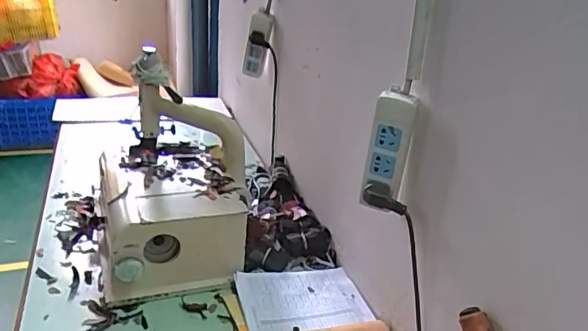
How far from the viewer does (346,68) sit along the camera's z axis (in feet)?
3.12

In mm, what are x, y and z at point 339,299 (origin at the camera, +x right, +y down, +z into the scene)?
(78, 232, 869)

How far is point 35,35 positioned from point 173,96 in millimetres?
2026

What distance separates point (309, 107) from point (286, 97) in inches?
2.95

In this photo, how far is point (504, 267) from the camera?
1.820ft

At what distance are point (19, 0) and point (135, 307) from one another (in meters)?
2.27

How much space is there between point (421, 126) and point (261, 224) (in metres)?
0.45

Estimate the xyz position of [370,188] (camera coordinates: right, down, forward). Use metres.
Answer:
(0.106, 0.033, 0.702)

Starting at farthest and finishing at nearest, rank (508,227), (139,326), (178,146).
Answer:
(178,146) → (139,326) → (508,227)

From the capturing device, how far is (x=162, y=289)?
2.778 feet

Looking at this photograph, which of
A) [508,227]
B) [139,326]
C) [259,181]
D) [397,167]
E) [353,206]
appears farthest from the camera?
[353,206]

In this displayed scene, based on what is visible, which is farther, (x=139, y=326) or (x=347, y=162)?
(x=347, y=162)

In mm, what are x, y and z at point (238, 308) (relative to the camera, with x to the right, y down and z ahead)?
(-91, 235, 824)

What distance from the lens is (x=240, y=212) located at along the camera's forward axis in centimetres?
85.6

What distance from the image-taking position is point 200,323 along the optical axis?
802mm

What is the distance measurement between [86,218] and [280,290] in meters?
0.42

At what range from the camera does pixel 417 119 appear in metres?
0.65

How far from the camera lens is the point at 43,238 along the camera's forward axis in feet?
3.15

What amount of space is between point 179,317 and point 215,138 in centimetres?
37.9

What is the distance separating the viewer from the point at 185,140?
1.04 meters

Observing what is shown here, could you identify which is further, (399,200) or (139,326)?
(139,326)

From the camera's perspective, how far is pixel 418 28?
2.269 feet
